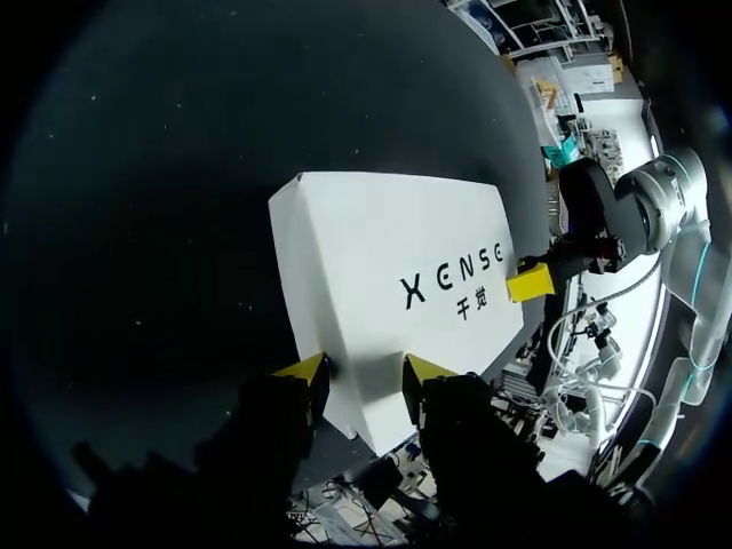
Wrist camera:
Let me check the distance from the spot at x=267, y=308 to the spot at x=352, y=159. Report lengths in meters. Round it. 0.11 m
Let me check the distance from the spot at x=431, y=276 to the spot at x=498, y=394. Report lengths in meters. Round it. 1.99 m
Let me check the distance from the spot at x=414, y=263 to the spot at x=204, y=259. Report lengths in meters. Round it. 0.11 m
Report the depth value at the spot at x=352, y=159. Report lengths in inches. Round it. 6 in
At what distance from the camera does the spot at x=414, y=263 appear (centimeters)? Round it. 12 cm
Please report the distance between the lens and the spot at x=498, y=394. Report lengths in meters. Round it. 1.54 m
